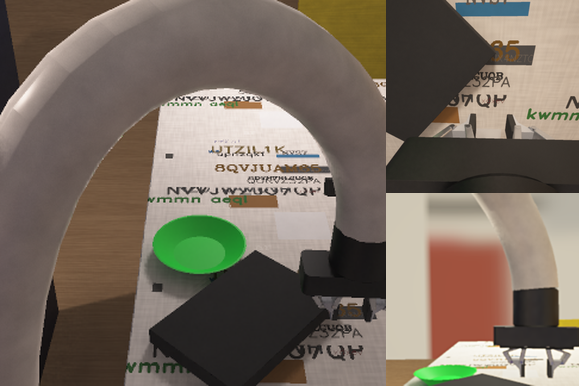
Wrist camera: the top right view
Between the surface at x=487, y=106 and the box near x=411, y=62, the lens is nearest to the box near x=411, y=62.
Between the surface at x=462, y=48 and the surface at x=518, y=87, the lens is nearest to the surface at x=462, y=48.
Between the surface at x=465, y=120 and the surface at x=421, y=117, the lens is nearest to the surface at x=421, y=117.
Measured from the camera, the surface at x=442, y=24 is 0.126 meters away.
